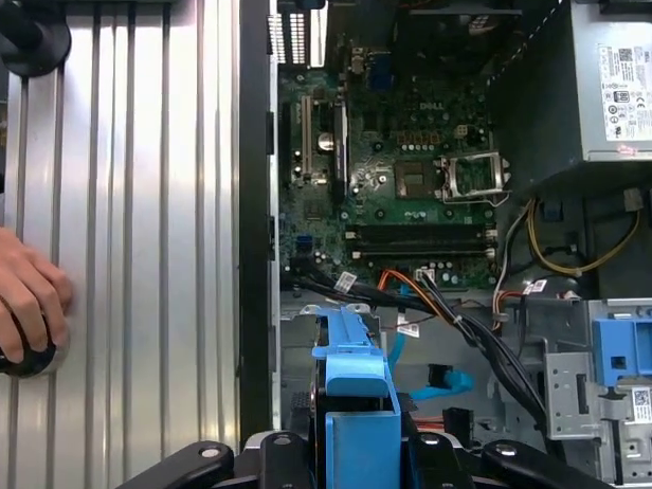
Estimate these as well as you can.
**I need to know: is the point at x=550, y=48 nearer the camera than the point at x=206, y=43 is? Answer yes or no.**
Yes.

